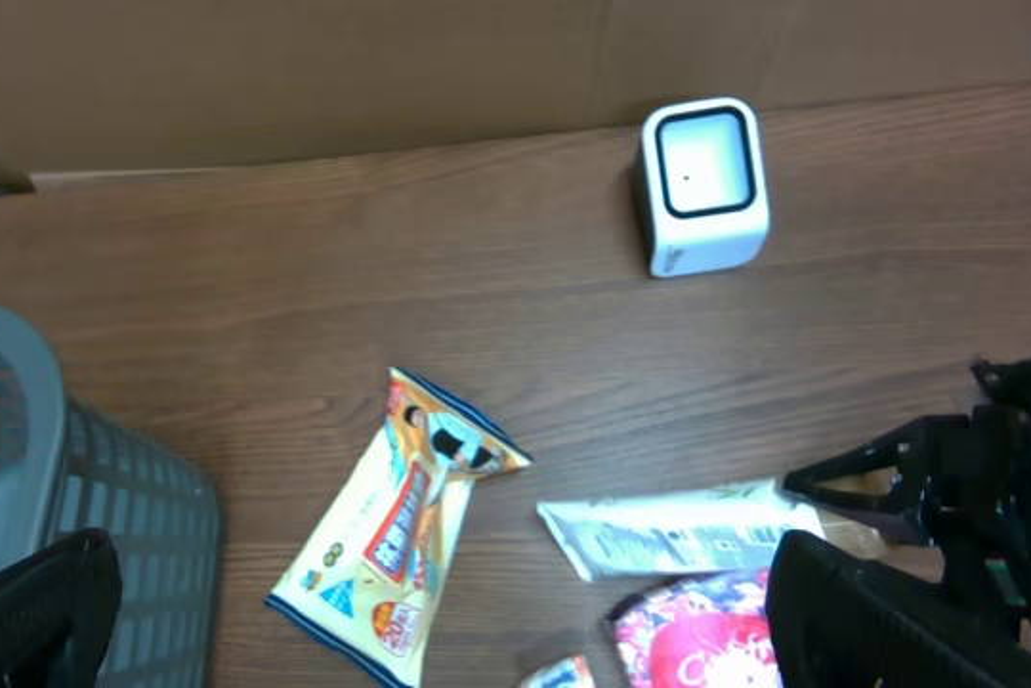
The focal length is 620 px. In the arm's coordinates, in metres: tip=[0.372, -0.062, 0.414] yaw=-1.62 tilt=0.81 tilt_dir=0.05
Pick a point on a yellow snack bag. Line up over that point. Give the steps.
Yellow snack bag: at (359, 585)
Going straight down, the gripper lands at: (487, 569)
Offset right in the picture ≈ -0.096 m
Offset up in the picture ≈ -0.013 m
Picture right, in the arm's axes = (cos(yaw), sin(yaw)) = (cos(-1.62), sin(-1.62)) = (-0.049, -0.999)
Picture up, in the arm's axes = (-sin(yaw), cos(yaw)) = (0.999, -0.049)
Move = offset right × picture right + offset up × picture up = -0.096 × (-0.049, -0.999) + (-0.013) × (0.999, -0.049) = (-0.008, 0.097) m
Goal = tip + move = (0.372, -0.062) + (-0.008, 0.097) = (0.364, 0.035) m
Distance to move = √((-0.008)² + 0.097²) = 0.097 m
Lined up before the move (within 0.02 m)? 0.097 ≥ 0.02, so no
